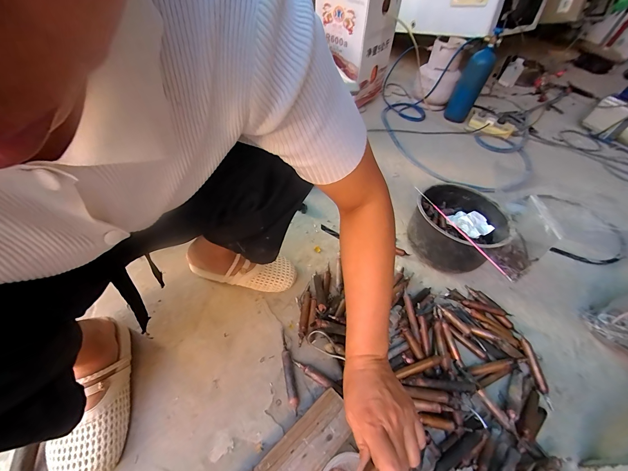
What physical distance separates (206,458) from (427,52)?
1.601 m

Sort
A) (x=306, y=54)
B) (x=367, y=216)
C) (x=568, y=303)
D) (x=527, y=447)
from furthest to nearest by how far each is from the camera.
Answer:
(x=568, y=303) > (x=527, y=447) > (x=367, y=216) > (x=306, y=54)

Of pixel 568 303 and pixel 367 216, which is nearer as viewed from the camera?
pixel 367 216

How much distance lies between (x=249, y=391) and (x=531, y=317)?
2.222ft

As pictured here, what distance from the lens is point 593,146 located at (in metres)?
1.241

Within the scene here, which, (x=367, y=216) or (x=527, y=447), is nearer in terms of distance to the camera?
(x=367, y=216)

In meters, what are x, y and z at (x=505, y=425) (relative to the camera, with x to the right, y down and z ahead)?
(0.342, 0.340, 0.484)

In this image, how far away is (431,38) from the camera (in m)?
1.247

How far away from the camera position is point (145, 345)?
0.530m

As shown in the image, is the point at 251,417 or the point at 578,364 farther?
the point at 578,364

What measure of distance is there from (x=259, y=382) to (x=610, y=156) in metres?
1.712

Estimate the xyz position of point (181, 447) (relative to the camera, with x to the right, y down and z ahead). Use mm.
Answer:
(-215, 344, 439)

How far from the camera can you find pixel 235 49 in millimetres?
180

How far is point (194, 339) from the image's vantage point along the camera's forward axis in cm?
54.0

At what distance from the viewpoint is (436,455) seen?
18.23 inches

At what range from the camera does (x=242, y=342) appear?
21.65 inches

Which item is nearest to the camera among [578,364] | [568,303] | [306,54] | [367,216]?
[306,54]

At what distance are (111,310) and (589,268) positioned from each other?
4.016ft

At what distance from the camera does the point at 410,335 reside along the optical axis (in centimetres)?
56.4

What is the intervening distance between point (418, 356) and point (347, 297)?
30.4 cm

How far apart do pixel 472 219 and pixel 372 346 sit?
55.3cm

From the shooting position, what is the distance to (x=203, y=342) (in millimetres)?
537

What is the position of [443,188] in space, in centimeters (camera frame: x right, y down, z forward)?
(37.8, -13.8, 79.2)
